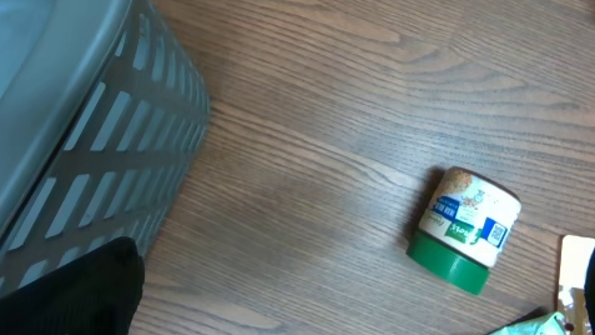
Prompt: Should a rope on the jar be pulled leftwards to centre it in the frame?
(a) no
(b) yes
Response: (b) yes

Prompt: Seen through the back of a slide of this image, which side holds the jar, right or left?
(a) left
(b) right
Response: (a) left

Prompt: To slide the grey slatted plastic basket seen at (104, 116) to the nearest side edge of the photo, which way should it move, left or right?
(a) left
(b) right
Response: (a) left

